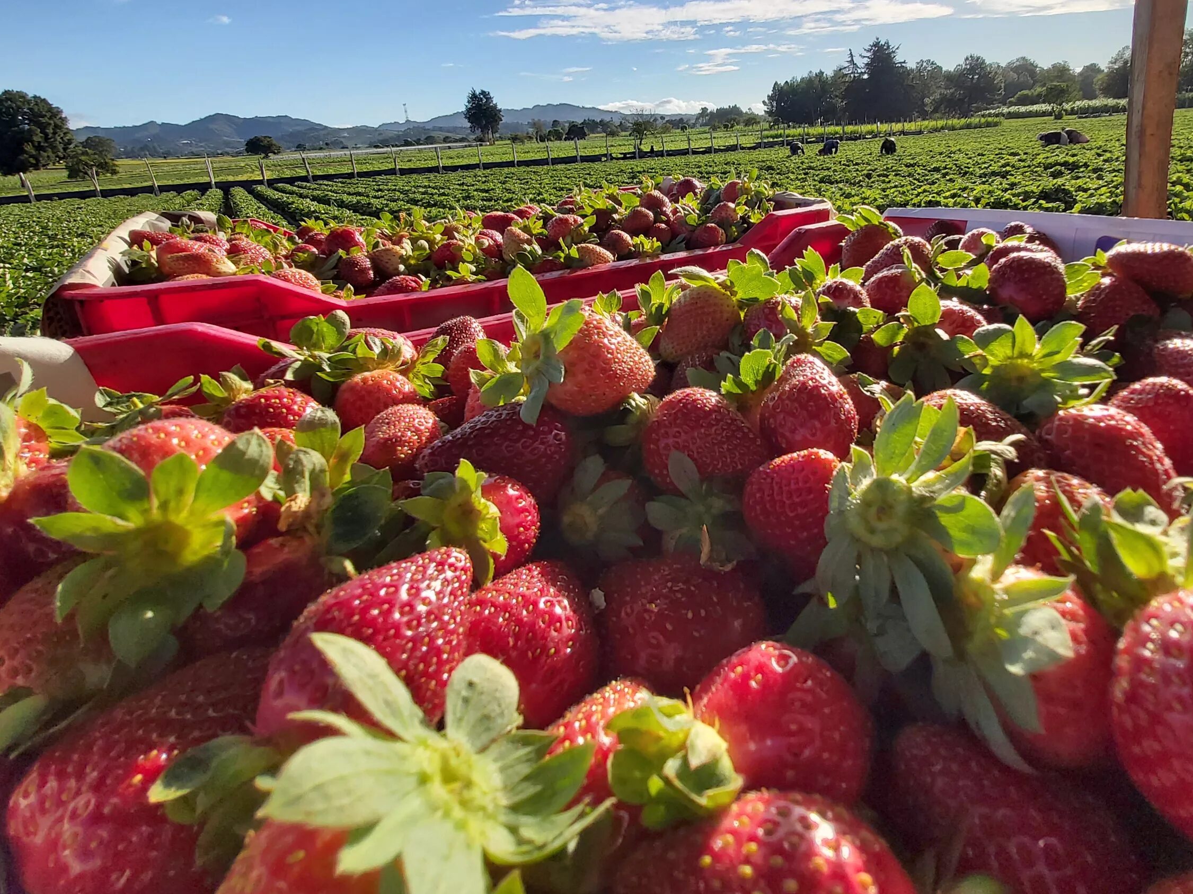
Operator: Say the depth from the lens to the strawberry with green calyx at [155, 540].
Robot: Roughly 14.8 centimetres.
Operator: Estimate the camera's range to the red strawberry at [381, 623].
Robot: Roughly 14.3 centimetres.
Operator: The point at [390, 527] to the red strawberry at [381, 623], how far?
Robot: Roughly 2.6 centimetres.
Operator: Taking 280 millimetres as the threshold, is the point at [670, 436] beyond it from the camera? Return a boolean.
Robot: False
